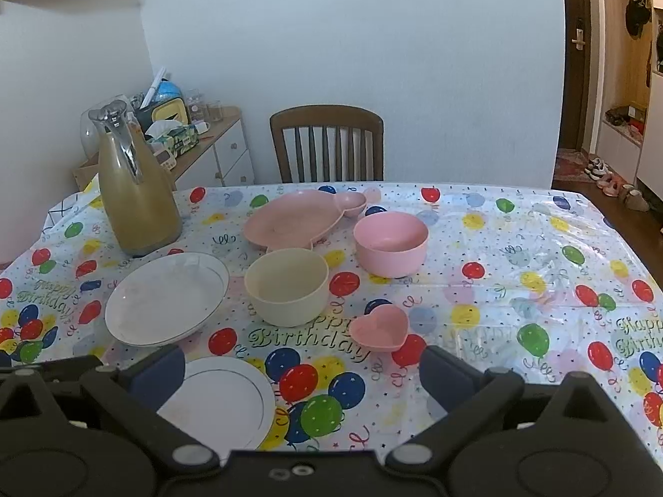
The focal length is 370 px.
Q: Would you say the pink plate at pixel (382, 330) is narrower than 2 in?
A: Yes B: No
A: B
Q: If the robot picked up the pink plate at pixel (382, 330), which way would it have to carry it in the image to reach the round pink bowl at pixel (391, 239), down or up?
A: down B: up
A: B
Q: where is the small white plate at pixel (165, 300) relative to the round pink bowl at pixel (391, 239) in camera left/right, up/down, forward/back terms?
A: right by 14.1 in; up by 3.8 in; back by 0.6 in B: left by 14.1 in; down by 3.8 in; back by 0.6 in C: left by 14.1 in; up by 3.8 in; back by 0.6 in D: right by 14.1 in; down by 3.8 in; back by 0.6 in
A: B
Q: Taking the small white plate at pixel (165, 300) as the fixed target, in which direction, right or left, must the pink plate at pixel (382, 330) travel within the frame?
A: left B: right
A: A
